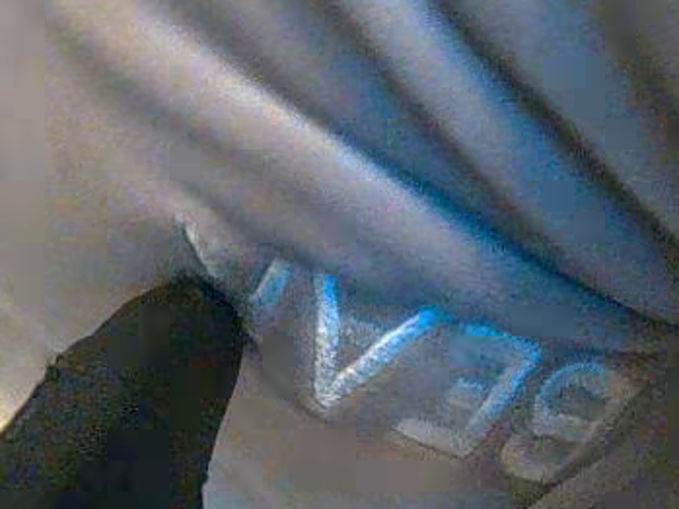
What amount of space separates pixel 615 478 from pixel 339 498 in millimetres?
41

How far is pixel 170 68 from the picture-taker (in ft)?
0.254

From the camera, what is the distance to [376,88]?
2.82 inches

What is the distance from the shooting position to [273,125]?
0.248ft

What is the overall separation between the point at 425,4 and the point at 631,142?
0.065ft

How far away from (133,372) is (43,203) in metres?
0.033

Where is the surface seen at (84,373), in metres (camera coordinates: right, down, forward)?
(-0.023, 0.011, 0.077)

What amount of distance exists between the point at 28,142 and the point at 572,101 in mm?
62

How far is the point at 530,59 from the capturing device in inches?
2.46

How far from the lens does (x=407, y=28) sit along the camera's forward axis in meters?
0.065

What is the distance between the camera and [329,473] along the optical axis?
117mm

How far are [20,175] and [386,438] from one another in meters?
0.056

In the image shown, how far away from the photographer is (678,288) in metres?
0.078

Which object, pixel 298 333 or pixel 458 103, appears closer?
pixel 458 103

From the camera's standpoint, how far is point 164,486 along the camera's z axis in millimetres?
77

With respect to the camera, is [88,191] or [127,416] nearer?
[127,416]

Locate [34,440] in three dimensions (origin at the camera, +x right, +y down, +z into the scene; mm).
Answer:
(-25, 15, 69)

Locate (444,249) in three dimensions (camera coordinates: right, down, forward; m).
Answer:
(0.010, 0.000, 0.078)

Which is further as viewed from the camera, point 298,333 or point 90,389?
point 298,333

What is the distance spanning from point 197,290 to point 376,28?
3.5cm

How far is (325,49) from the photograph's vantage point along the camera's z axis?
72 millimetres
